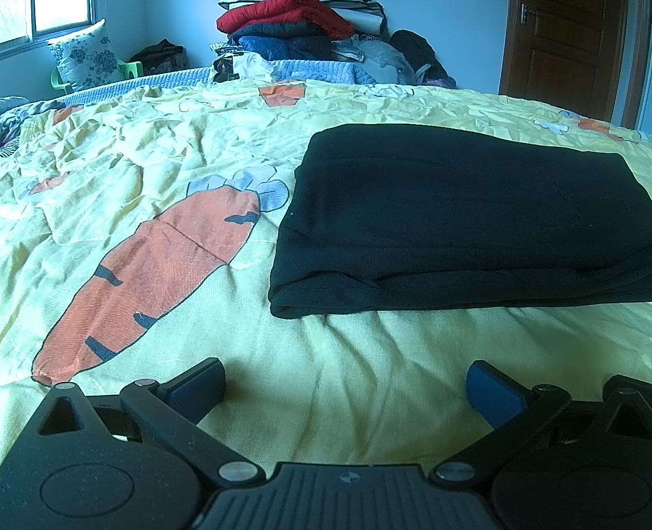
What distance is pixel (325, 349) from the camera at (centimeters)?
~15.1 centimeters.
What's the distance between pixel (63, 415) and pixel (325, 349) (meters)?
~0.104 meters.
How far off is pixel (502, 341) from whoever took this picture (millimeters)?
~150 millimeters.
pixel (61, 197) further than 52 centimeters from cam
Nope.
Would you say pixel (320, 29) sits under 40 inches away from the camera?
Nope.
